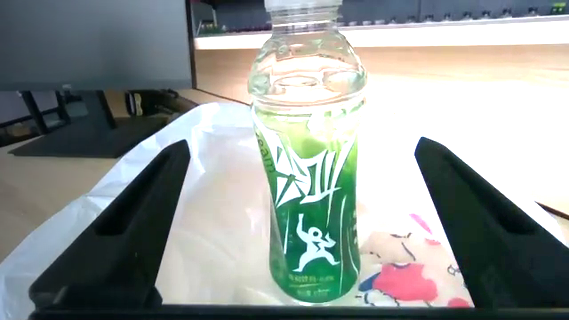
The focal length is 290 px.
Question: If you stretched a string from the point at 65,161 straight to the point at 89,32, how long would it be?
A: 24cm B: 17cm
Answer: A: 24cm

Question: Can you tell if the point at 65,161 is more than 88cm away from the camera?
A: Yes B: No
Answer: B: No

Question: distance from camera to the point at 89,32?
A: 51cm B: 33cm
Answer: A: 51cm

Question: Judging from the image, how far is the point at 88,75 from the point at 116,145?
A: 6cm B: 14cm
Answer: B: 14cm

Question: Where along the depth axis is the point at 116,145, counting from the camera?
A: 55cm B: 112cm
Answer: A: 55cm

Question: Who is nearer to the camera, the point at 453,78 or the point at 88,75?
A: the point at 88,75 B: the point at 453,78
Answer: B: the point at 453,78

